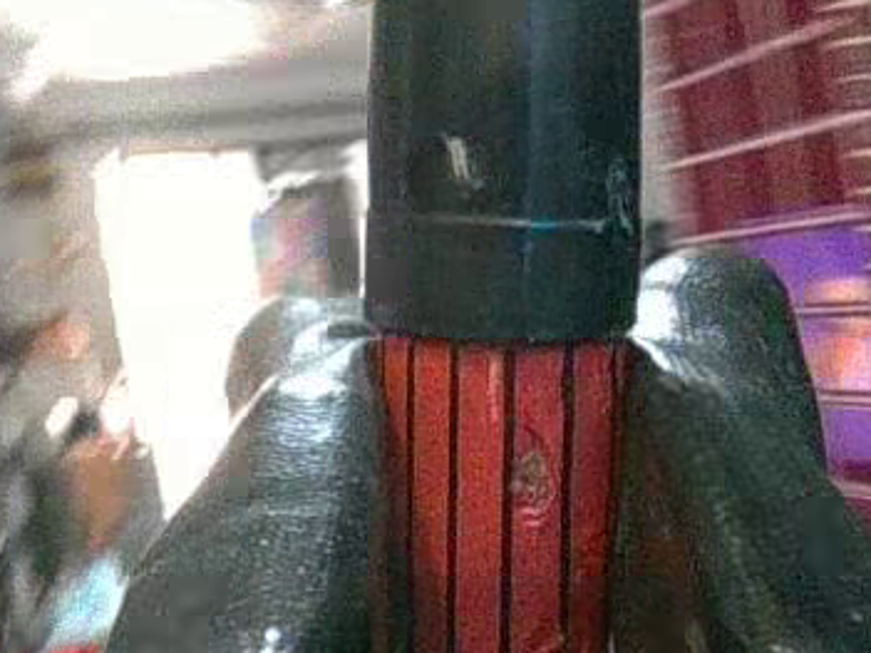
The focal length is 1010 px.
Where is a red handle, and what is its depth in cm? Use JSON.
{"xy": [502, 433], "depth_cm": 7.7}
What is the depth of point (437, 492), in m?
0.08
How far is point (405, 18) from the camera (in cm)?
7.7
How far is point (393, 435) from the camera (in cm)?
8.1
